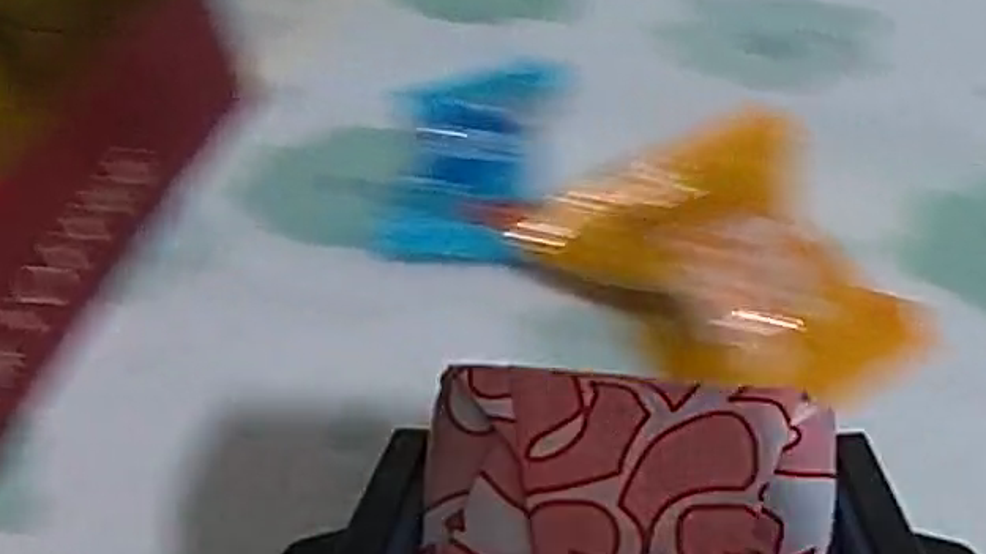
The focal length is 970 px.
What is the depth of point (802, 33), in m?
0.284
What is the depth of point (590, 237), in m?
0.214
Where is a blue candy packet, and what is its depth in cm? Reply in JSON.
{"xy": [464, 183], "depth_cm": 22.4}
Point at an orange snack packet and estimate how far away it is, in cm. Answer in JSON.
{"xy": [691, 234], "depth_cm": 19.3}
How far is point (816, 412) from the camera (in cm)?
10.6
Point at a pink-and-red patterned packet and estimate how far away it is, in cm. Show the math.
Location: (595, 512)
Endpoints: (425, 502), (830, 527)
Size in the image = sqrt((830 - 425)^2 + (527 - 502)^2) = 406 px
Real size ≈ 4.4 cm
Distance = focal length * real size / size in the image = 970 * 4.4 / 406 = 10.5 cm
